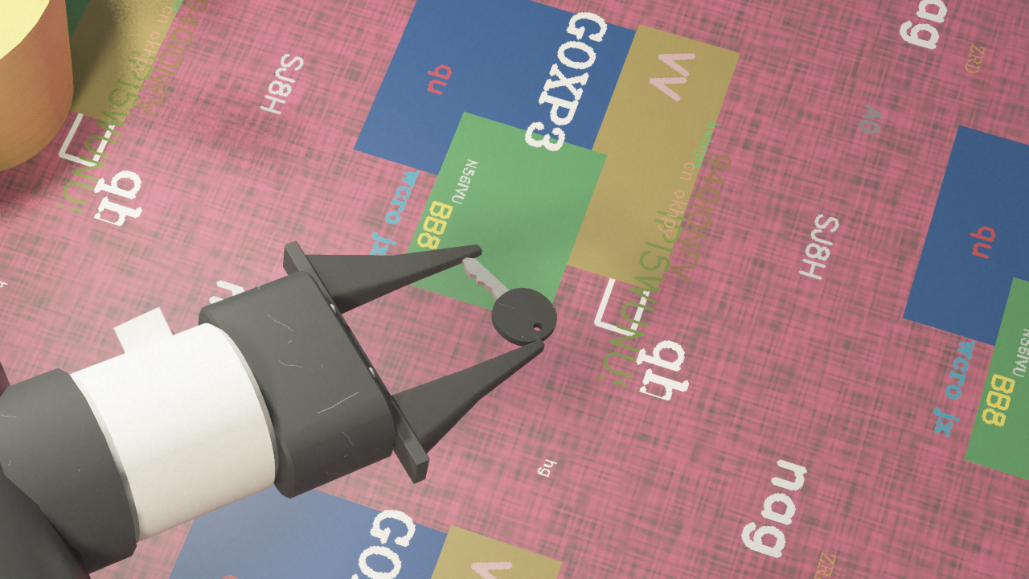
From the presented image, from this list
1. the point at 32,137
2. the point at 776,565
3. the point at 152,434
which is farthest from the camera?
the point at 32,137

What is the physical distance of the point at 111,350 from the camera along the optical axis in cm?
103.2

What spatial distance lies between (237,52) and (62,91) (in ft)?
0.337

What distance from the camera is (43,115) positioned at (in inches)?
41.30

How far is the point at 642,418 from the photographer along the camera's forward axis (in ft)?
3.322

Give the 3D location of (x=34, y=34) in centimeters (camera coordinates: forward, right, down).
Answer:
(97.1, -23.7, -12.6)

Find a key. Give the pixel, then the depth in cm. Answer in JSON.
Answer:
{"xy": [515, 308], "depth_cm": 83.3}

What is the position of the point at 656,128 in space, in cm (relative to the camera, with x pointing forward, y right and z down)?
(108.1, 7.8, -8.9)

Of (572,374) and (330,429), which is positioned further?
(572,374)

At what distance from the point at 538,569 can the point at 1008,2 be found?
42.3cm

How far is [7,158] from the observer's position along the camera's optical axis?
1.063m

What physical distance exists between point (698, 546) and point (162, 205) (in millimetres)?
342

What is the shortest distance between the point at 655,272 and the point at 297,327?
0.993ft

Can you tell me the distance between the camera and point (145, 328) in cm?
100.9

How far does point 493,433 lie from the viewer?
3.315 feet

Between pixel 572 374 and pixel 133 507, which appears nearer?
pixel 133 507

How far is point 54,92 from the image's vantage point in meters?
1.044

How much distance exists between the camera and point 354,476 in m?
1.002
